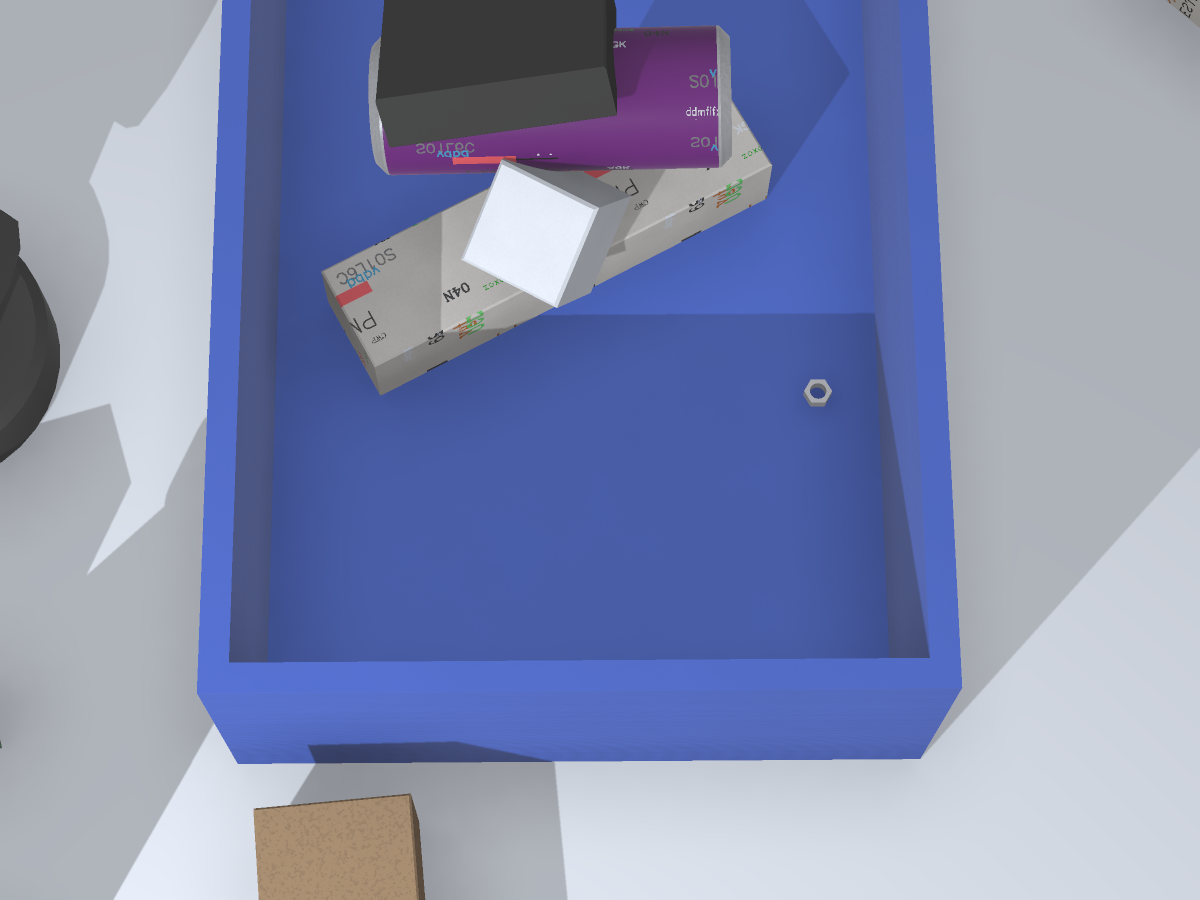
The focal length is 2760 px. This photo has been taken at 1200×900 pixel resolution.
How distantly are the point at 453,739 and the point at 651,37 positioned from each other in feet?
0.88

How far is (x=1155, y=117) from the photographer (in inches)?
44.77

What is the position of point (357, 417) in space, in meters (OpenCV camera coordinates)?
(-0.096, -0.013, 1.091)

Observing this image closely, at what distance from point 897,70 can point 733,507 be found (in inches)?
7.17

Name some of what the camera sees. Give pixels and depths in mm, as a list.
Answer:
- block (546, 230): 1025 mm
- nut (817, 385): 1094 mm

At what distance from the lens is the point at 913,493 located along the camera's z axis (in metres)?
0.98

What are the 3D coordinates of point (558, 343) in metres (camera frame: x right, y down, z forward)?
(-0.017, -0.042, 1.101)

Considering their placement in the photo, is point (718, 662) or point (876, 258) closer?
point (718, 662)

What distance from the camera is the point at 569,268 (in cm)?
102.5

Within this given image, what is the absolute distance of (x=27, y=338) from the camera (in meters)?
1.07

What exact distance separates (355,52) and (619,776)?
321 mm

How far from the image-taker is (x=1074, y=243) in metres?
1.12

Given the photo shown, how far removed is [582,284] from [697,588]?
0.13 m

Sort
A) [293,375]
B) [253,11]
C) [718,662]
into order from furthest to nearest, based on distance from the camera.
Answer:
[293,375] → [253,11] → [718,662]

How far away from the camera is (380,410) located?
42.98 inches

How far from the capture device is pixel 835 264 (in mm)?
1113

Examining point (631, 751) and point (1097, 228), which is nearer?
point (631, 751)

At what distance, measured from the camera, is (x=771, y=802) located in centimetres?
104.8
